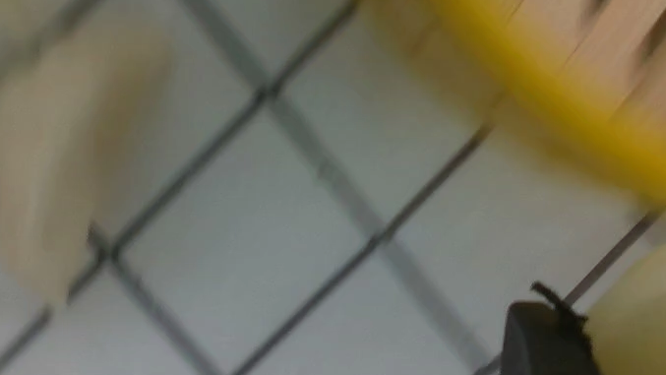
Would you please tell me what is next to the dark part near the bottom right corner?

A pale, rounded object

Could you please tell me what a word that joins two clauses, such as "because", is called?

It is called a conjunction.

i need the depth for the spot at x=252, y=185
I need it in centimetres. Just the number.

19.4

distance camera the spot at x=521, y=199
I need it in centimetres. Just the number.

19.7

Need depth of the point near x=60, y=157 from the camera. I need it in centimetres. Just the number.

17.7

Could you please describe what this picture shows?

It is a blurry close-up of a pale surface crossed by dark grid lines, with a curved yellow rim at the upper right, a blurred cream-coloured shape on the left, and a pale rounded object beside a dark part at the lower right.

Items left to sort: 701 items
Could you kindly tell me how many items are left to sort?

There are 701 items left to sort.

